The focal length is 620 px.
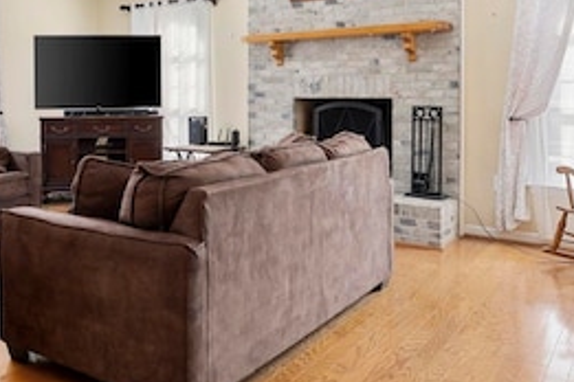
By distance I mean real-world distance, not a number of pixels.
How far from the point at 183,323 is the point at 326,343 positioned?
1.21 m

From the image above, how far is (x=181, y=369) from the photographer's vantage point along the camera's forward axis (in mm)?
2337

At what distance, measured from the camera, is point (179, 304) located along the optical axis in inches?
90.3

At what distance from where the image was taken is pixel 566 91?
5.38 meters

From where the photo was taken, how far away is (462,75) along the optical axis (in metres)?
5.68

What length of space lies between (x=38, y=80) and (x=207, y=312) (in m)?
4.75

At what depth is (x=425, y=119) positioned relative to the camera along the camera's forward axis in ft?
19.1

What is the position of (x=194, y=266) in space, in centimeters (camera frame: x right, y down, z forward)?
(-35, 27, 227)

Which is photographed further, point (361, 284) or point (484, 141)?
point (484, 141)

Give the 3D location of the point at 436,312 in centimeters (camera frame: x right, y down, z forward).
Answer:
(77, 65, 393)

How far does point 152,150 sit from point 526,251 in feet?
11.4

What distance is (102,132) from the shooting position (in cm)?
629

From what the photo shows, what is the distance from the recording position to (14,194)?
5071 mm

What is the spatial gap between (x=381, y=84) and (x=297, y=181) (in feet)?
10.6

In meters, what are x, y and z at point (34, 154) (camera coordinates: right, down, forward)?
(-2.31, -0.31, 5.34)

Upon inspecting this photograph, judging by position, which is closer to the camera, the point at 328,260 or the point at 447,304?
the point at 328,260

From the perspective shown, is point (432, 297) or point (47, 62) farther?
point (47, 62)

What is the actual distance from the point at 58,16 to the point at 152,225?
5344 millimetres

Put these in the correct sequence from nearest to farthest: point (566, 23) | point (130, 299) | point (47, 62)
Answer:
point (130, 299) → point (566, 23) → point (47, 62)

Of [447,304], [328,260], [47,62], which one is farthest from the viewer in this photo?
[47,62]

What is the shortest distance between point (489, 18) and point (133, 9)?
12.7ft

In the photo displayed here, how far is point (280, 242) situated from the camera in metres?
2.86

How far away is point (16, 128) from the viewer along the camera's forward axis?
21.4 ft
